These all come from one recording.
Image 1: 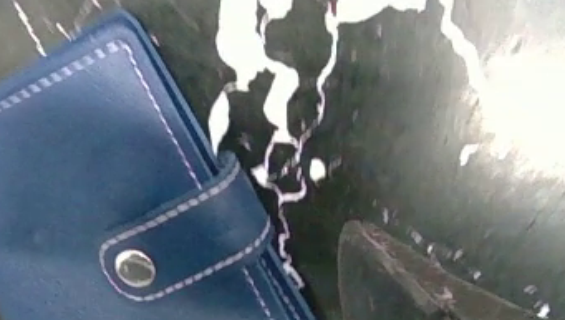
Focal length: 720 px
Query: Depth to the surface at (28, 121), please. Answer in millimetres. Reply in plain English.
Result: Approximately 166 millimeters.
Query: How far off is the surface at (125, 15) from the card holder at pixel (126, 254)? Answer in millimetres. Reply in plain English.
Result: Somewhere around 57 millimeters.
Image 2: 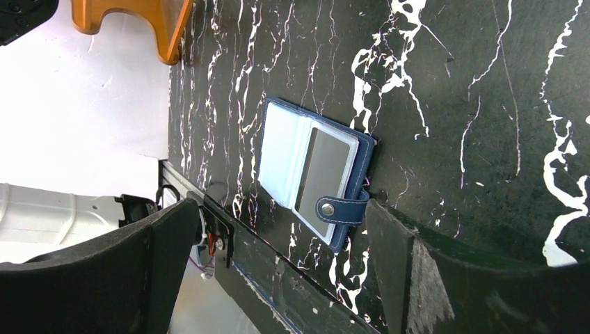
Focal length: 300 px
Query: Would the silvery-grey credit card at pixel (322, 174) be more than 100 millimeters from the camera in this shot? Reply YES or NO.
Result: YES.
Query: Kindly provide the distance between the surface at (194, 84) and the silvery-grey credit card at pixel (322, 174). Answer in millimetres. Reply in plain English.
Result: Somewhere around 387 millimeters.
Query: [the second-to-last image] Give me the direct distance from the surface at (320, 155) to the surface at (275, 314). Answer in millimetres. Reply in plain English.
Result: Close to 40 millimeters.
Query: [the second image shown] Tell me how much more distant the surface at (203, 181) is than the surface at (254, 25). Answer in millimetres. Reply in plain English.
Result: About 166 millimeters.
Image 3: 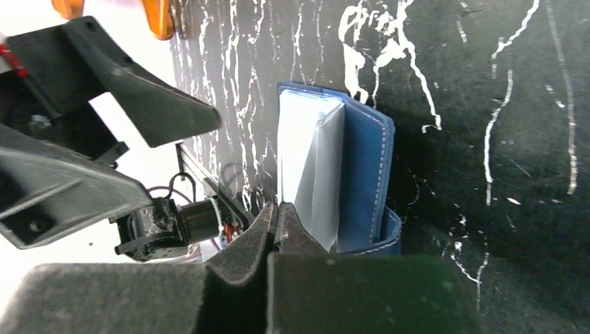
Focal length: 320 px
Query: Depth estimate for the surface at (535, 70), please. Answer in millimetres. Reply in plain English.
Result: Around 111 millimeters.
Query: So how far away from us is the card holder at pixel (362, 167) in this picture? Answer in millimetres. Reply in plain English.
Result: Roughly 176 millimeters from the viewpoint.
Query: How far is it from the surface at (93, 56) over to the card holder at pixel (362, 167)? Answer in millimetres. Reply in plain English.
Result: Looks like 196 millimeters.
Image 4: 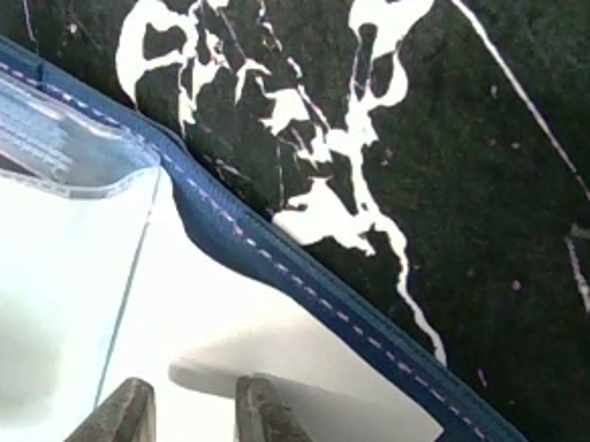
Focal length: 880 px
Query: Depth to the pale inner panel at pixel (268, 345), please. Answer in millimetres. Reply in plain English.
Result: It's about 147 millimeters away.
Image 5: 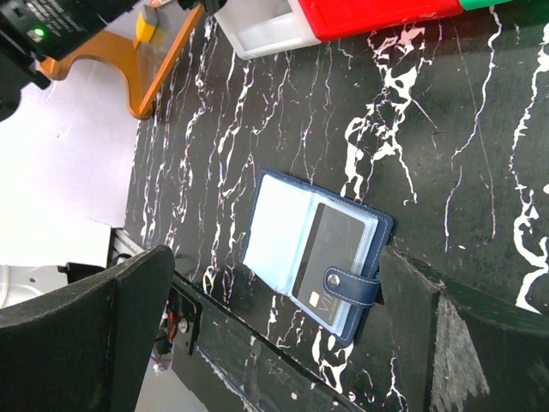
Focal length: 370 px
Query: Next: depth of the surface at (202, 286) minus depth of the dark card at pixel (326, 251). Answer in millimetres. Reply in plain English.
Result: Roughly 180 millimeters.
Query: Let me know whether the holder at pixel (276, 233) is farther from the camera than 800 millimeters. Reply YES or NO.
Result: NO.
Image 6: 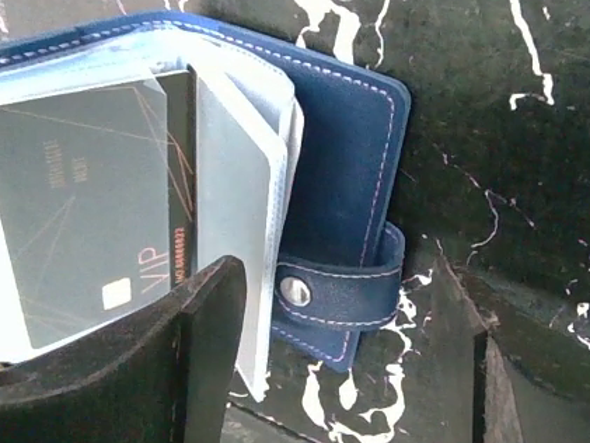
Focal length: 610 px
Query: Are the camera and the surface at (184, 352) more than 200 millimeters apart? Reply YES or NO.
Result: NO.
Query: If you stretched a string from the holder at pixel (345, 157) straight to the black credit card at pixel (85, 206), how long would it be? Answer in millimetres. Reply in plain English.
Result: About 71 millimeters.
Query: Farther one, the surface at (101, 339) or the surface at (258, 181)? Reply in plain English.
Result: The surface at (258, 181) is the farther one.
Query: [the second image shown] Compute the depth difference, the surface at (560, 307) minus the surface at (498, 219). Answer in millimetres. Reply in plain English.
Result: -120 millimeters, approximately.
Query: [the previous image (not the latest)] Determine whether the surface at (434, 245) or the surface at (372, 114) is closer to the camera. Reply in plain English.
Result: That would be the surface at (434, 245).
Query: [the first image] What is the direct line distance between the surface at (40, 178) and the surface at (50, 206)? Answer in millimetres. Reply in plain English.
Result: 7 millimeters
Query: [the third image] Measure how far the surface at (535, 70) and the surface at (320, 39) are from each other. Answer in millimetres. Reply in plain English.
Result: roughly 132 millimeters
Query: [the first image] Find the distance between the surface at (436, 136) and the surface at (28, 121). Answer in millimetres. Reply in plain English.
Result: Just about 97 millimeters.
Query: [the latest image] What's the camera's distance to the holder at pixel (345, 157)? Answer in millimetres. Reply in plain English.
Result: About 166 millimeters from the camera.
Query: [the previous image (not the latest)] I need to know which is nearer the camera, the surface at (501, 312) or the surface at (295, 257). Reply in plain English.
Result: It looks like the surface at (501, 312) is nearer.
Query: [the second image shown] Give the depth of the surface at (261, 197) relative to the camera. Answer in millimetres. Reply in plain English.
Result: 374 millimeters or so.
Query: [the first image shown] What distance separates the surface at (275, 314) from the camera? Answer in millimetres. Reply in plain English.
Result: Close to 175 millimeters.
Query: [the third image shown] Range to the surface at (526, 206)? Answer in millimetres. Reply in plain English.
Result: About 122 millimeters.
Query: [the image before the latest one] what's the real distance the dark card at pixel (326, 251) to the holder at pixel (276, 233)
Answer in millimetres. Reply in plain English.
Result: I get 65 millimeters.
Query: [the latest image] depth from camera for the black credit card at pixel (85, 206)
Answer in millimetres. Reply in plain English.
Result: Somewhere near 170 millimeters.
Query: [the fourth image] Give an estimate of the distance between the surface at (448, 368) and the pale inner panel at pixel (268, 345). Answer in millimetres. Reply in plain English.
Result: roughly 33 millimeters
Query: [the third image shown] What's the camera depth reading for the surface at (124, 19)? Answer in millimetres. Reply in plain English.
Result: Estimated at 622 millimeters.
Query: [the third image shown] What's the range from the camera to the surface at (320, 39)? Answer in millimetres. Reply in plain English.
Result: Looks like 213 millimeters.
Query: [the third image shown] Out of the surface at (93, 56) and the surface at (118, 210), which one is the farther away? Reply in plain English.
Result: The surface at (93, 56) is further away.
